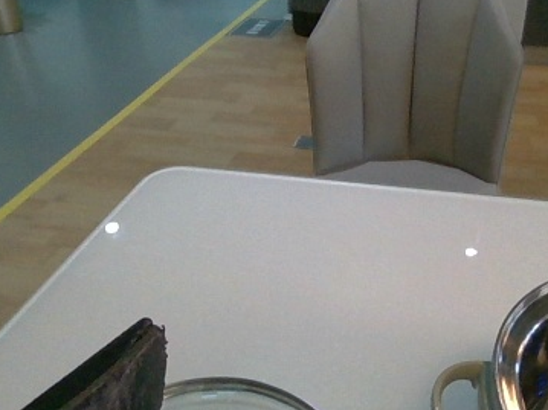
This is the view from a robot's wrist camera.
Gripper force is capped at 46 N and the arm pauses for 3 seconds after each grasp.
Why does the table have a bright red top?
The table's top is actually white, not red.
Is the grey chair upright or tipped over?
Upright
How far is it from pixel [284, 387] over to pixel [116, 361], in millimeters? A rough figure will do. Return JSON.
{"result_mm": 475}
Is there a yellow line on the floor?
Yes, a yellow line runs along the floor at the upper left.
Ranking pixel [342, 310] and the point near [414, 75] by distance from the camera, which comes out farther? Return JSON.
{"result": "point near [414, 75]"}
Give me the direct distance from pixel [484, 40] to the point near [414, 75]. Give it in millimeters. A rough figure will do. Return JSON.
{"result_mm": 196}
Pixel [222, 313] or pixel [461, 67]: which one is farther away from the camera? Return JSON.
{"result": "pixel [461, 67]"}
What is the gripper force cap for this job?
46 N
